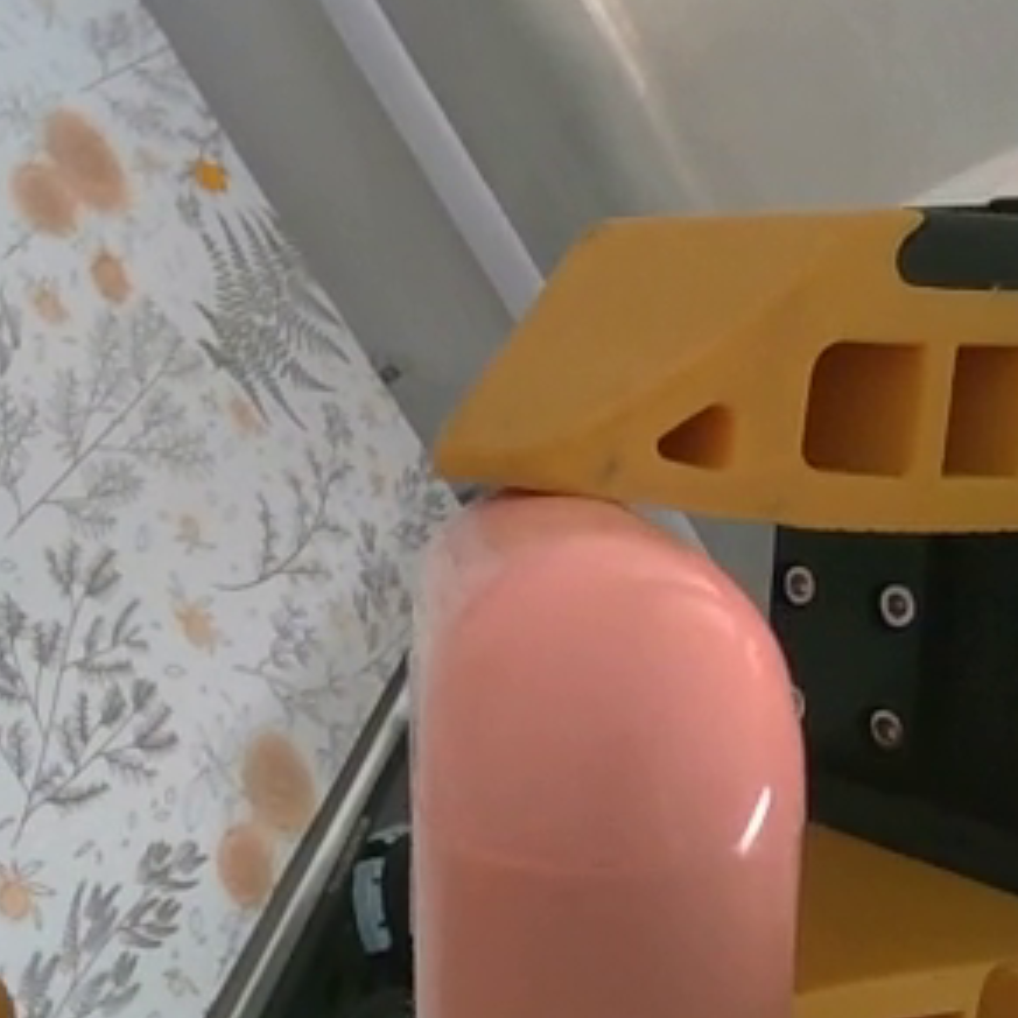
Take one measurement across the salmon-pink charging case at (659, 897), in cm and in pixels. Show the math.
Actual span ≈ 2.0 cm
Edge pixels: (414, 897), (795, 897)
Span in pixels = 795 - 414 = 381 px
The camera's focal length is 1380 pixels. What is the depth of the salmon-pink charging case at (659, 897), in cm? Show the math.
Distance from the camera = focal length · actual span / span in pixels = 1380 · 2.0 / 381 = 7.2 cm
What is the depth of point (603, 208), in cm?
77.2
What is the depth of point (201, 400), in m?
0.569
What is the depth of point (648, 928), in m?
0.067
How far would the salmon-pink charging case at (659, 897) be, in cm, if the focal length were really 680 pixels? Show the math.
Distance from the camera = focal length · actual span / span in pixels = 680 · 2.0 / 381 = 3.6 cm
